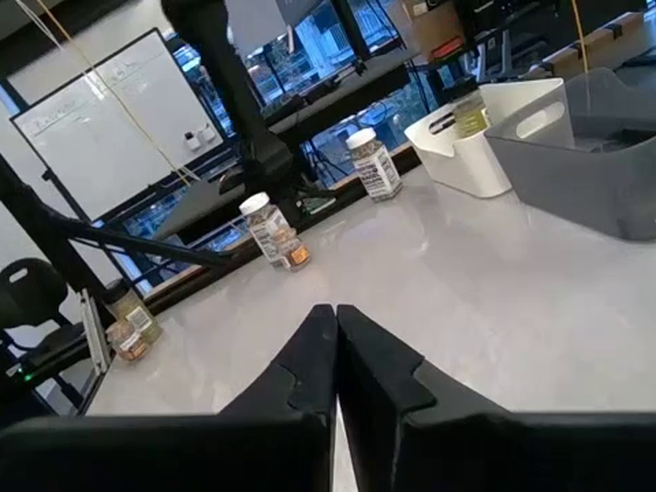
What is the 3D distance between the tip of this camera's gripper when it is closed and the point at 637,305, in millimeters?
280

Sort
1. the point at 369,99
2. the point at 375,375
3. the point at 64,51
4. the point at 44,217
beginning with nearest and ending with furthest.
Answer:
the point at 375,375 → the point at 44,217 → the point at 369,99 → the point at 64,51

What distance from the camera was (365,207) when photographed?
2.394 ft

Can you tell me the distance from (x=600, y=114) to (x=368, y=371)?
544mm

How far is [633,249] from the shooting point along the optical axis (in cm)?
35.1

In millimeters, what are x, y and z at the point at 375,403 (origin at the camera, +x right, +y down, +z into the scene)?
(7, 25, 71)

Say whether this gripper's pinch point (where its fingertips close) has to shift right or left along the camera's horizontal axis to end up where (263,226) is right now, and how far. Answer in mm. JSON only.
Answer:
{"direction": "left", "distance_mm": 98}

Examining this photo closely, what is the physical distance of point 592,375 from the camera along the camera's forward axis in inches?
10.84

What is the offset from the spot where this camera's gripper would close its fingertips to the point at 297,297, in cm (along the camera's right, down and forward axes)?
(-4.3, 4.6, 45.3)

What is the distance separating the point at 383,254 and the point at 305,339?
0.472 meters

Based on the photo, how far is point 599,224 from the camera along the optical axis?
1.230 feet

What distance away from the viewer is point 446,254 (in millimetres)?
477

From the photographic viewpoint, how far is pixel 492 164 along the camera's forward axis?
51.3 centimetres

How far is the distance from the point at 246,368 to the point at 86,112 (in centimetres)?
335.2

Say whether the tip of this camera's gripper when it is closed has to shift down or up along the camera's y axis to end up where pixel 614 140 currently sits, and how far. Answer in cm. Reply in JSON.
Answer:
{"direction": "up", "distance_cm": 13.4}

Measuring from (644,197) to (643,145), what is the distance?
1.62 inches

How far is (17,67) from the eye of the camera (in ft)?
10.192

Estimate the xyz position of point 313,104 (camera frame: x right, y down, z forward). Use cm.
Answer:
(-3.7, -34.5, 108.0)

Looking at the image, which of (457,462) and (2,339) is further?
(2,339)

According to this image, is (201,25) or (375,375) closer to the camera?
(375,375)

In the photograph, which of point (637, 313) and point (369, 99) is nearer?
point (637, 313)

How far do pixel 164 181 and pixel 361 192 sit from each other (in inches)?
115.74

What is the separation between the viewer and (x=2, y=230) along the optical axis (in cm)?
289.8

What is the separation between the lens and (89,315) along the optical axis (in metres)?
0.711

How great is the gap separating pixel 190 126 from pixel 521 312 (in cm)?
331.4

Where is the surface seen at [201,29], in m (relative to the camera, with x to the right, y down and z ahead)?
(-0.177, -0.302, 0.604)

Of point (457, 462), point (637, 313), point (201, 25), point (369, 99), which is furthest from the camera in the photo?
point (369, 99)
